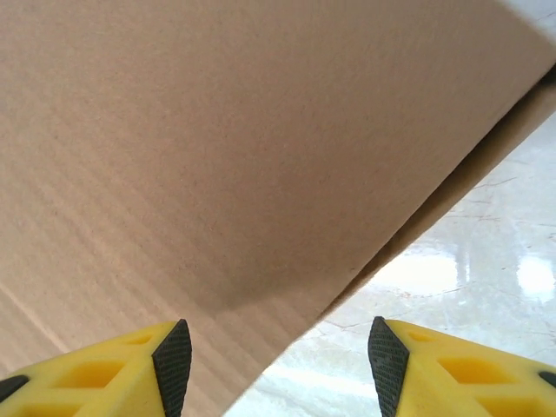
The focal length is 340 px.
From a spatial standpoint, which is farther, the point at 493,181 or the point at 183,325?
the point at 493,181

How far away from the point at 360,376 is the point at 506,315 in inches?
3.54

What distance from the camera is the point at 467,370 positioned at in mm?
69

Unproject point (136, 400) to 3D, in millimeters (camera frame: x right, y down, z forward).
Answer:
(-25, 34, 61)

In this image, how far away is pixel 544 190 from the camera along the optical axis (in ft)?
0.450

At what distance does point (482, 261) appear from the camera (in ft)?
0.509

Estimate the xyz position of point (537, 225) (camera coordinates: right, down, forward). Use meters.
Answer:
(0.111, 0.007, 0.142)

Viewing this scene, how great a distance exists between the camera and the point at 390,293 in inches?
7.06

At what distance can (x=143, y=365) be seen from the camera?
0.215ft

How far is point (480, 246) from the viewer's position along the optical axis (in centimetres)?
15.4

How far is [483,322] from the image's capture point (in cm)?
16.4

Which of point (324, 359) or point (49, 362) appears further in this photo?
point (324, 359)

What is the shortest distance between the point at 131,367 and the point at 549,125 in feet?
0.529

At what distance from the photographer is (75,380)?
0.067 metres

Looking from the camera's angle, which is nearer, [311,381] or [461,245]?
[461,245]

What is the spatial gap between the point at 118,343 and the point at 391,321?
0.212 feet

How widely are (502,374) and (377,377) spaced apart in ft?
0.106

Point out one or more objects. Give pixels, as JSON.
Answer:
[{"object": "lid panel", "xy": [217, 148]}]
